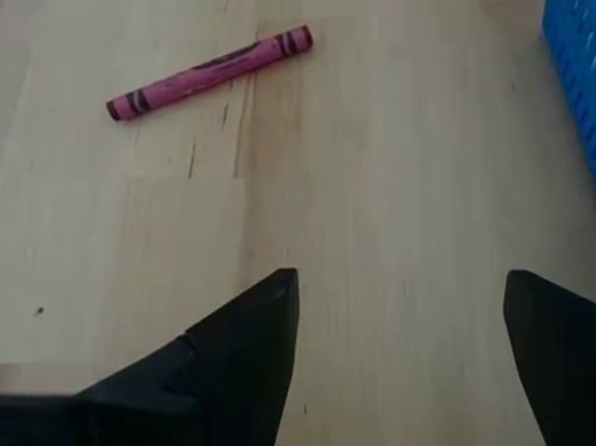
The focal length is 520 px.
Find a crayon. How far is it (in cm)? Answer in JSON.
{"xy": [208, 71], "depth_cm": 20.0}
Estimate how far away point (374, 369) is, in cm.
16.3
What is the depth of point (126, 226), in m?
0.18
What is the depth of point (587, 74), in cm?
17.0
